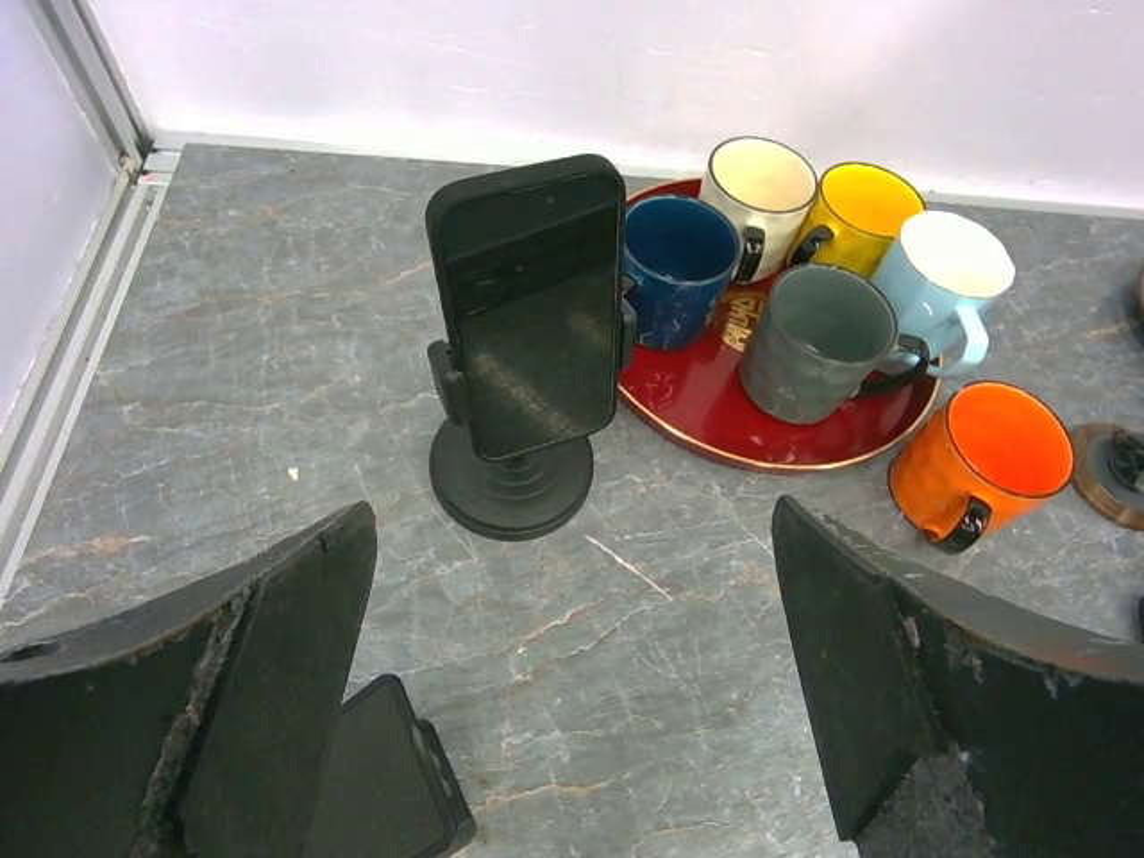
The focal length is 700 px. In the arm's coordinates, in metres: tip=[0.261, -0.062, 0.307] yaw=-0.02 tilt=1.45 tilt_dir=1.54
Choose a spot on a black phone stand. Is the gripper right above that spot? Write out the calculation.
Black phone stand: pixel (513, 499)
Going straight down, the gripper lands at: (517, 746)
Gap right in the picture ≈ -0.010 m
Gap up in the picture ≈ 0.146 m
Picture right, in the arm's axes = (cos(yaw), sin(yaw)) = (cos(-0.02), sin(-0.02)) = (1.000, -0.020)
Picture up, in the arm's axes = (-sin(yaw), cos(yaw)) = (0.020, 1.000)
Move = gap right × picture right + gap up × picture up = -0.010 × (1.000, -0.020) + 0.146 × (0.020, 1.000) = (-0.007, 0.146) m
Goal = tip + move = (0.261, -0.062) + (-0.007, 0.146) = (0.254, 0.084) m
Length of the move = √((-0.007)² + 0.146²) = 0.146 m
Lined up (within 0.02 m)? 0.146 ≥ 0.02, so no
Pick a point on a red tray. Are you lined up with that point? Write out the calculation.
Red tray: pixel (685, 392)
Going straight down, the gripper lands at: (517, 746)
Gap right in the picture ≈ 0.115 m
Gap up in the picture ≈ 0.249 m
Picture right, in the arm's axes = (cos(yaw), sin(yaw)) = (cos(-0.02), sin(-0.02)) = (1.000, -0.020)
Picture up, in the arm's axes = (-sin(yaw), cos(yaw)) = (0.020, 1.000)
Move = gap right × picture right + gap up × picture up = 0.115 × (1.000, -0.020) + 0.249 × (0.020, 1.000) = (0.120, 0.247) m
Goal = tip + move = (0.261, -0.062) + (0.120, 0.247) = (0.381, 0.185) m
Length of the move = √(0.120² + 0.247²) = 0.275 m
Lined up (within 0.02 m)? 0.275 ≥ 0.02, so no
